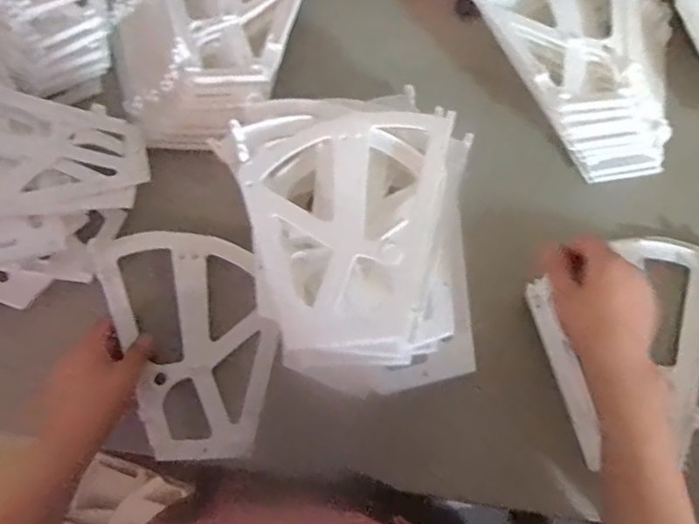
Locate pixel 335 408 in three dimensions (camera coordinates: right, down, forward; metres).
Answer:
(-0.018, 0.190, 0.693)

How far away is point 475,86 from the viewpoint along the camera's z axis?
0.76 metres

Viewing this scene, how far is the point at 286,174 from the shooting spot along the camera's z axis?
54.5 centimetres

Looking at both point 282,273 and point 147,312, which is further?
point 147,312

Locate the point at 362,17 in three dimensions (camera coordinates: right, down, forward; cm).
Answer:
(1.8, -34.9, 76.4)

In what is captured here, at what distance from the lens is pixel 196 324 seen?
0.59m

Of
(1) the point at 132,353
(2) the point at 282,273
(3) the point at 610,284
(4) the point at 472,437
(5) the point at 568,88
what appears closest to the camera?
(3) the point at 610,284

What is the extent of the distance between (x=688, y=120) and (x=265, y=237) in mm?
713

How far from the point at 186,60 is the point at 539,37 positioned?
41.7 cm

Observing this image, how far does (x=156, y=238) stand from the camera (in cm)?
61.7

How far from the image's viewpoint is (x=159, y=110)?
64.5 cm

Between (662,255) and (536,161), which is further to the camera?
(536,161)

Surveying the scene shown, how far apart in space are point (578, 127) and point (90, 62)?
0.60 meters

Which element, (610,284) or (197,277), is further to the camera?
(197,277)

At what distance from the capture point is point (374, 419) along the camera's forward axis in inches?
27.62

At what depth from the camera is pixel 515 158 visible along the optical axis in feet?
2.37

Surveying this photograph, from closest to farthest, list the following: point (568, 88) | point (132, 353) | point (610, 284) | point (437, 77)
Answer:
point (610, 284)
point (132, 353)
point (568, 88)
point (437, 77)

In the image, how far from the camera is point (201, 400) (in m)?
0.57

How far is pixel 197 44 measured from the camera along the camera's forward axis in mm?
647

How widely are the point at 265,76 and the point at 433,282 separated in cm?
30.9

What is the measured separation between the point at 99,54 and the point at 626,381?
2.287 ft

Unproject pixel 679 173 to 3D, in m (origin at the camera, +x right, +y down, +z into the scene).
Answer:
(0.517, -0.139, 0.840)

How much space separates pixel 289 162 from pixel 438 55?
36.9cm
